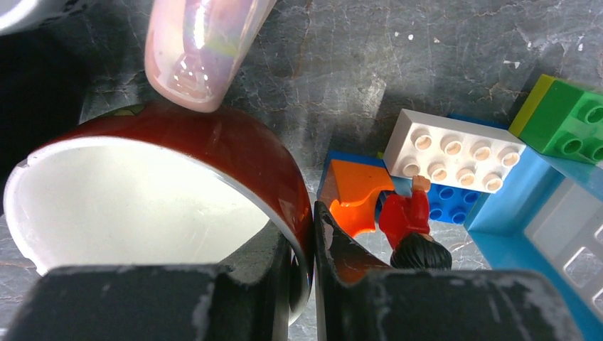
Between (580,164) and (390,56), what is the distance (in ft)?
0.345

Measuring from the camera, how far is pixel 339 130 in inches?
7.09

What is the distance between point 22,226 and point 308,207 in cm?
10.2

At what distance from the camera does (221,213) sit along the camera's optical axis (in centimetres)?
17.9

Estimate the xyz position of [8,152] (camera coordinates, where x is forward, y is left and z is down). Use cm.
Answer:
(11.0, 10.7, -0.7)

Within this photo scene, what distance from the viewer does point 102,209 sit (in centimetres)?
13.6

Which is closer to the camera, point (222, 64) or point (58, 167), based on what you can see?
point (222, 64)

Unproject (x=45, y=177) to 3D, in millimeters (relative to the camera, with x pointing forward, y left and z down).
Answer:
(107, 91, 2)

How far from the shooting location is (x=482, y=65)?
162mm

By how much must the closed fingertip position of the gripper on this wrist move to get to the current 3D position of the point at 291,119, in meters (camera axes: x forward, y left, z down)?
(0.027, 0.006, -0.048)

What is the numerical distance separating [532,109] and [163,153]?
17.4cm

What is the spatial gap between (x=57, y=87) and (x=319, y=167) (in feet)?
0.452

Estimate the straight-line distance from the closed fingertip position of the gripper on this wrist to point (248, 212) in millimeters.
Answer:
41

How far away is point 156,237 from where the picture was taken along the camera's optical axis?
0.523 feet

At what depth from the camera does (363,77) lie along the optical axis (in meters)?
0.164

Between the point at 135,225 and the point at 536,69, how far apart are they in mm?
224

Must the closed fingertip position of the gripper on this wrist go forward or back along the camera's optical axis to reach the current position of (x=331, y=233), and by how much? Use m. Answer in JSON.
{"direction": "back", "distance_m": 0.047}

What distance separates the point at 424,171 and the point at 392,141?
0.92 inches

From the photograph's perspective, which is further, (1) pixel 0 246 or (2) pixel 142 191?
(1) pixel 0 246

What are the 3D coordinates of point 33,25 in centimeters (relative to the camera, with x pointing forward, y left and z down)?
(7.3, 6.6, -3.5)

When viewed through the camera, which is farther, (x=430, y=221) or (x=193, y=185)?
(x=430, y=221)

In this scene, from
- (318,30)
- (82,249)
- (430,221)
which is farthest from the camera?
(430,221)

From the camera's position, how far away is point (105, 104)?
169mm

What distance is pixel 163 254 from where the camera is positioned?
15.9 cm

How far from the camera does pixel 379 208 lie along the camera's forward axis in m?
0.153

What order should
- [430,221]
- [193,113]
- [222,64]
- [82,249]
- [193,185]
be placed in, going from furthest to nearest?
[430,221] > [193,185] > [82,249] > [193,113] > [222,64]

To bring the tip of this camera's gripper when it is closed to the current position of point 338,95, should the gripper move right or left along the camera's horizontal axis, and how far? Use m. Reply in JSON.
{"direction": "right", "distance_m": 0.020}
